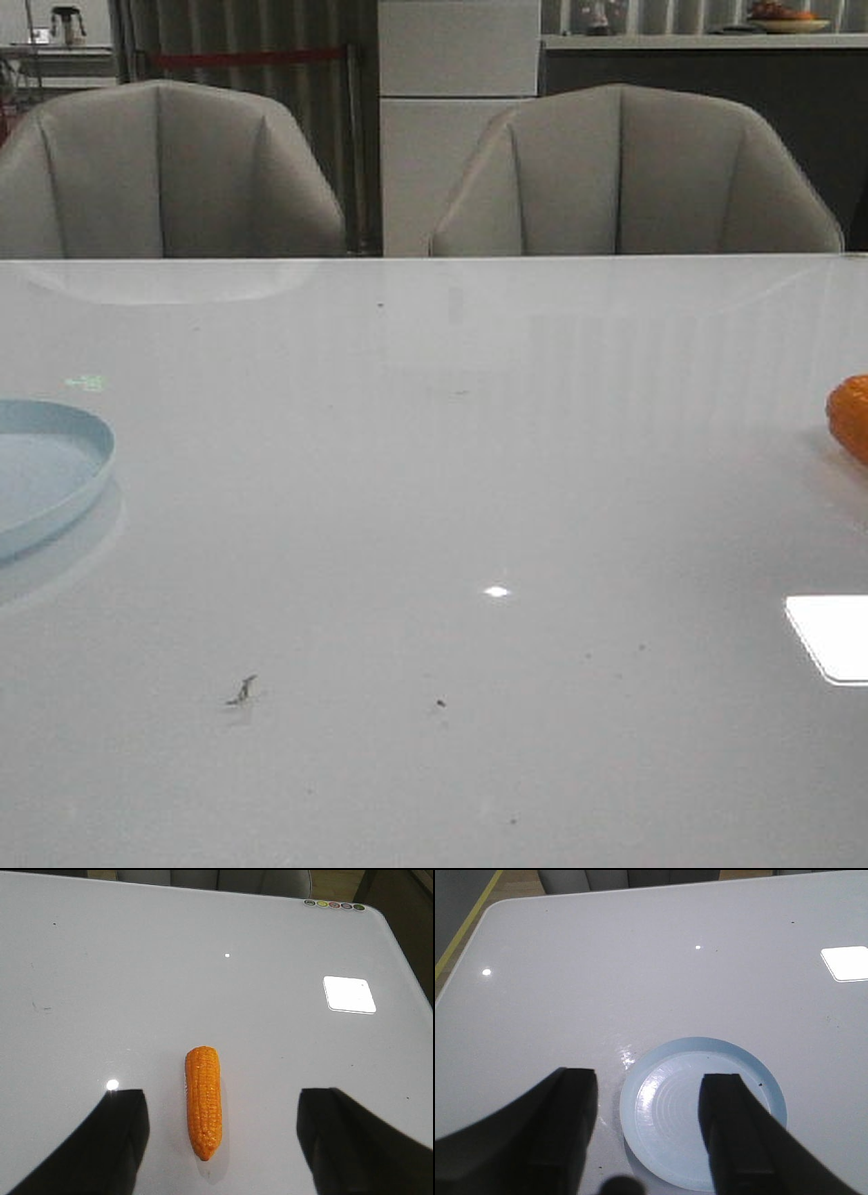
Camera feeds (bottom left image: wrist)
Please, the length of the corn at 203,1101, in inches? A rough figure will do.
My estimate is 5 inches.
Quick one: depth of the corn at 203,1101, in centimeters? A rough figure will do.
Its depth is about 37 centimeters.
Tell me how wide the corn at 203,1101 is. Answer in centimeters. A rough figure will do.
The corn at 203,1101: about 4 centimeters.
